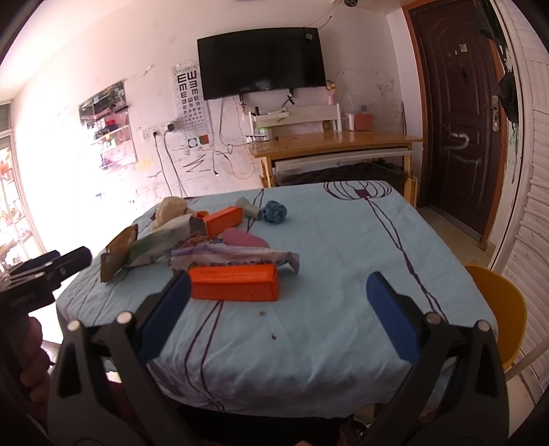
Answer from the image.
Could you tell me how far apart the purple-white wrapper at (237, 257) and the surface at (152, 141) really are? Tell me briefly.
Answer:
Roughly 172.2 cm in a straight line.
depth from camera for the purple-white wrapper at (237, 257)
Tell me briefly.
Answer:
The purple-white wrapper at (237, 257) sits about 20.5 cm away.
The blue knitted ball at (275, 212) and the surface at (407, 325): which is further from the camera? Tell me briefly.
Answer:
The more distant is the blue knitted ball at (275, 212).
Tell me the distance from the viewpoint to the surface at (336, 200). Tell me briefly.
Answer:
Roughly 37.3 cm.
Is the surface at (152, 141) nearer than 200 cm to the camera or not?
Answer:
Yes
By what amount is the surface at (201, 153) deeper than the surface at (258, 308)? Tell me briefly.
Answer:
Approximately 138.6 cm.
